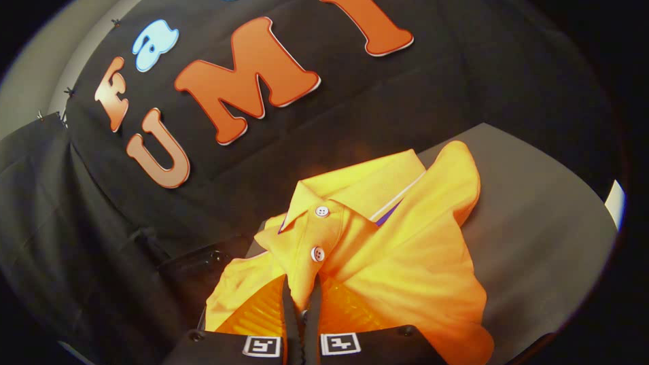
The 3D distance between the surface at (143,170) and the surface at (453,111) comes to 46.3 in.
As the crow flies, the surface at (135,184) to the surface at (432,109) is 48.0 in.
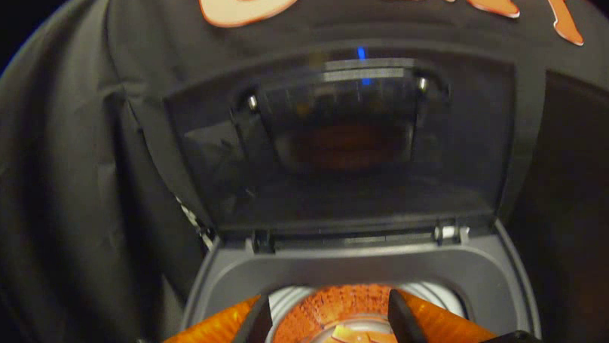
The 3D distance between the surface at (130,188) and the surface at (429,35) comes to 34.4 in.
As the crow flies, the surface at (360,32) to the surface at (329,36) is 2.6 in.
